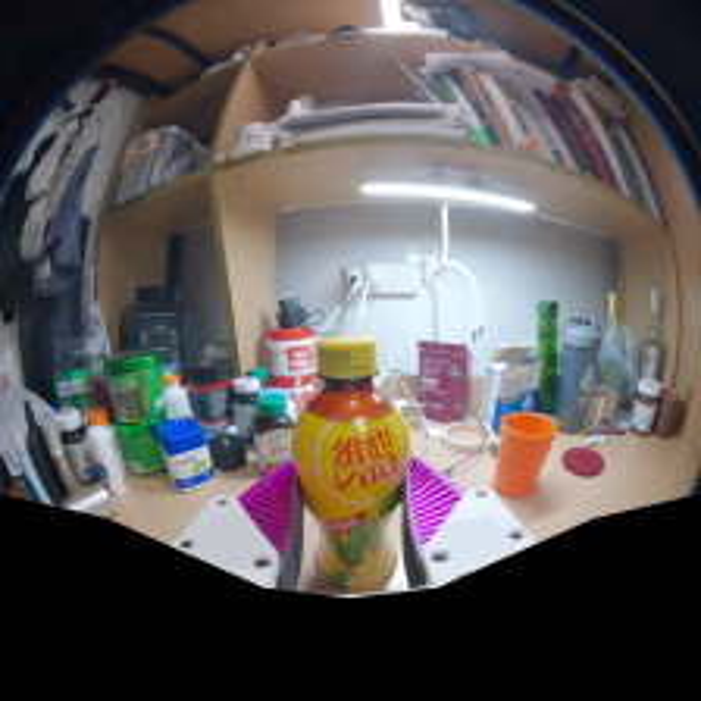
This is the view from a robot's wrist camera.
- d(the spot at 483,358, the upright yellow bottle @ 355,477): 70.0 cm
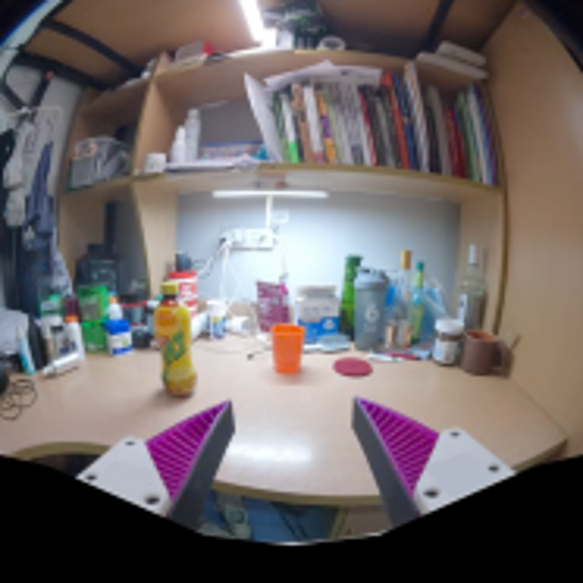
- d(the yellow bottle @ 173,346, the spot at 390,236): 83.5 cm
